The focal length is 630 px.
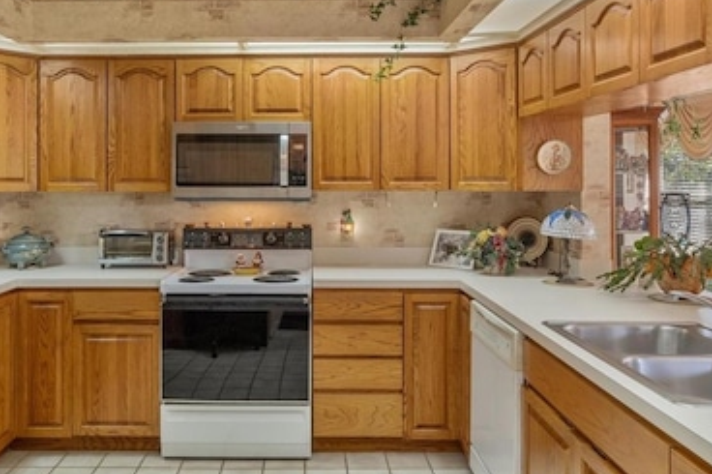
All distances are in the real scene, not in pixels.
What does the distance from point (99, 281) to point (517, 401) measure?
2.08 meters

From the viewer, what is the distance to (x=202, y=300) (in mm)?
3099

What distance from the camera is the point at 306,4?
3.13 m

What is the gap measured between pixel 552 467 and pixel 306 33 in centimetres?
224

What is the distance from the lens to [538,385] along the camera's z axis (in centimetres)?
216

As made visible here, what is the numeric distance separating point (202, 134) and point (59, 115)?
83 centimetres

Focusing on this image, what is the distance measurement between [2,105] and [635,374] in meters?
3.24

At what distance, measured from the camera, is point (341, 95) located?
3.47m

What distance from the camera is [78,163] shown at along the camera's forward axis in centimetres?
337

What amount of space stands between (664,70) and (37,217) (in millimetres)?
3355

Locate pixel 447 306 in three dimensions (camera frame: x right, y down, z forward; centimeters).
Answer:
(45, 34, 324)

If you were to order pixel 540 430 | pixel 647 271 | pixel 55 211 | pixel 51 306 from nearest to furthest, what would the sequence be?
pixel 540 430
pixel 647 271
pixel 51 306
pixel 55 211

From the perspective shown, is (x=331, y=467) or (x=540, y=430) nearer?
(x=540, y=430)

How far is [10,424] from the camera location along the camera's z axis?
3009 mm

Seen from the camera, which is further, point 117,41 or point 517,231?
point 517,231

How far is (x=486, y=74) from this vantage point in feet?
11.4

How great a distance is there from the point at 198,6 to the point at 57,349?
190 cm

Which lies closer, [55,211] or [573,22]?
[573,22]

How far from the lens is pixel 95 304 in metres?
3.12

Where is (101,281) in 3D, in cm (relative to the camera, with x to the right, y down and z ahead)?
(-132, 23, 313)

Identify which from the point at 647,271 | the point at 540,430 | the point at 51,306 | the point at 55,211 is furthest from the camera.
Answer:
the point at 55,211

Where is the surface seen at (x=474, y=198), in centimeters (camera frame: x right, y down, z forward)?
(71, -24, 387)

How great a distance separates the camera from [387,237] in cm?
385
